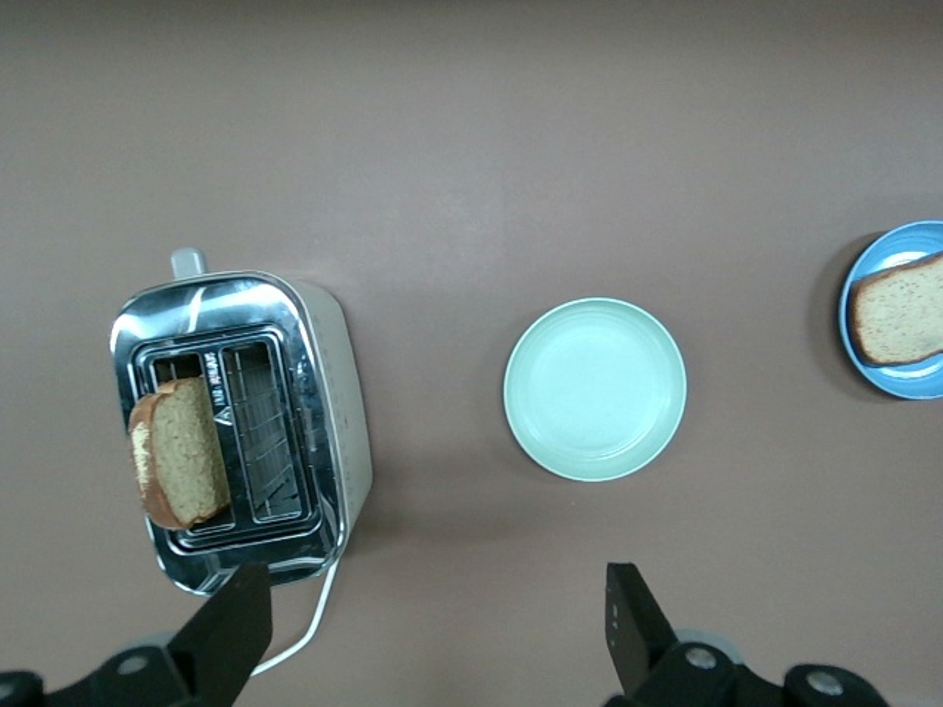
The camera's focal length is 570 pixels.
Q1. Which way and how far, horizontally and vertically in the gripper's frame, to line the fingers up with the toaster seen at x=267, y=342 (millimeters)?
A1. 147 to the left and 52 up

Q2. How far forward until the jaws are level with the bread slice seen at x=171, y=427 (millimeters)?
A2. 245

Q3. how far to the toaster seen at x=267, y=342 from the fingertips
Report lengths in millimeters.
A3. 312

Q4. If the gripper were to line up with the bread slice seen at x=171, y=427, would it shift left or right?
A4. left

